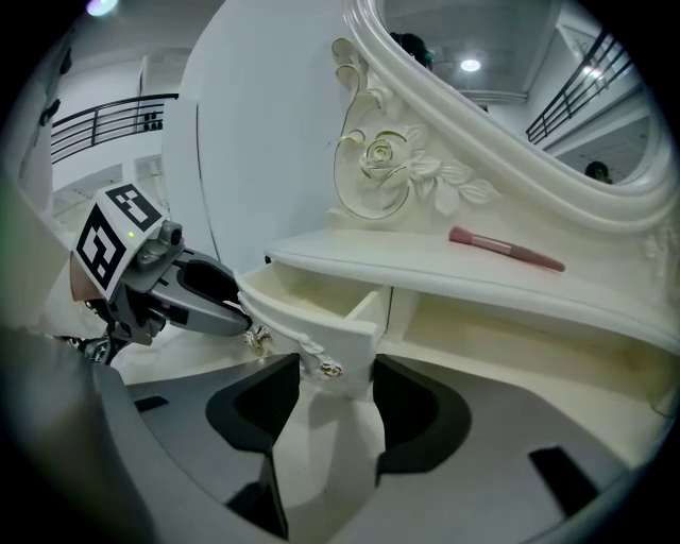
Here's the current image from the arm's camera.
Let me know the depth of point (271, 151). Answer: around 33.7 cm
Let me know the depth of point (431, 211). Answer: around 17.2 cm
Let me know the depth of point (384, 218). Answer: around 20.9 cm
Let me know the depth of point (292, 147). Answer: around 29.5 cm
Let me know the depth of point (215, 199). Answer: around 70.9 cm
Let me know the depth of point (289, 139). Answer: around 29.1 cm
